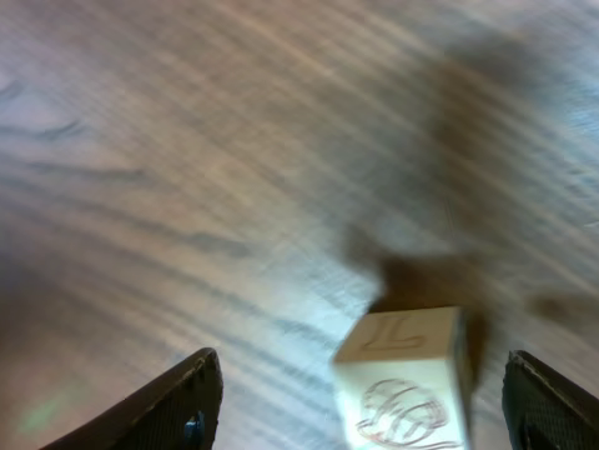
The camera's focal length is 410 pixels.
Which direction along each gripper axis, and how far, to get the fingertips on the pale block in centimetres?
Right by 1.0 cm / up by 0.1 cm / forward by 0.1 cm.
